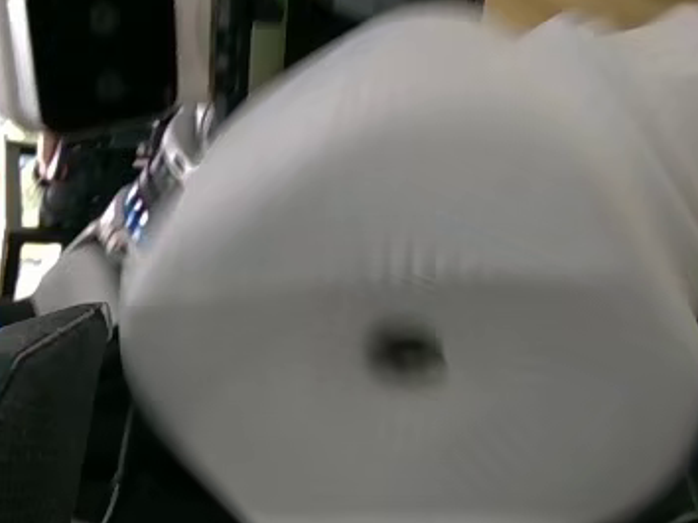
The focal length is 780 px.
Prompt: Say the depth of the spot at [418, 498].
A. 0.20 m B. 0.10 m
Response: B. 0.10 m

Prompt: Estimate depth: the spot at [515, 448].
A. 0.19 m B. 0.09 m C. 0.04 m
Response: B. 0.09 m

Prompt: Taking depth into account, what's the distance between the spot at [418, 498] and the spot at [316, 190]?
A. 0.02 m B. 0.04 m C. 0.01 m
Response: B. 0.04 m

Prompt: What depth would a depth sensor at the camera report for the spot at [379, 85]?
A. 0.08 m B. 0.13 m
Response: A. 0.08 m

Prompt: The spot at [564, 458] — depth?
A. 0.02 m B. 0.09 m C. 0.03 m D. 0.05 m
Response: B. 0.09 m

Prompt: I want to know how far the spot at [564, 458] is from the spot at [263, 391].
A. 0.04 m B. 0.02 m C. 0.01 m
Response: A. 0.04 m

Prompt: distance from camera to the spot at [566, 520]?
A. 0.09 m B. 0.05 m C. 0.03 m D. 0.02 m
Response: A. 0.09 m

